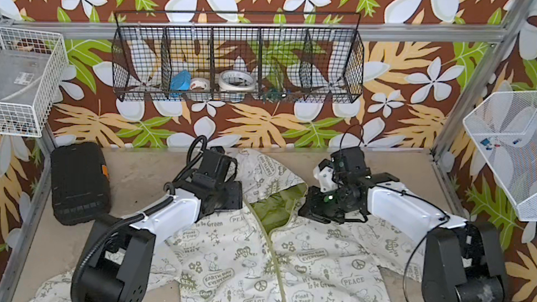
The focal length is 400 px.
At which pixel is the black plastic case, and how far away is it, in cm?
(79, 171), 110.6 cm
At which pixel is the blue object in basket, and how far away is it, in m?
(181, 81), 0.940 m
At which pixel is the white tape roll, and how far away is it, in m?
(230, 80), 1.007 m
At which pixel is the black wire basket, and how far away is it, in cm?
(265, 57), 99.5 cm
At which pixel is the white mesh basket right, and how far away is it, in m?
(533, 140), 0.892 m
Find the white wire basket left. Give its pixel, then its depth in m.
(6, 78), 0.873 m
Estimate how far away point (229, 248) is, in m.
1.01
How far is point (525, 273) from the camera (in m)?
0.91
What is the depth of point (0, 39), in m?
0.93
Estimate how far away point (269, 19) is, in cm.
94.8
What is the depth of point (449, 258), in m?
0.54
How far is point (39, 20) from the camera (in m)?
0.95
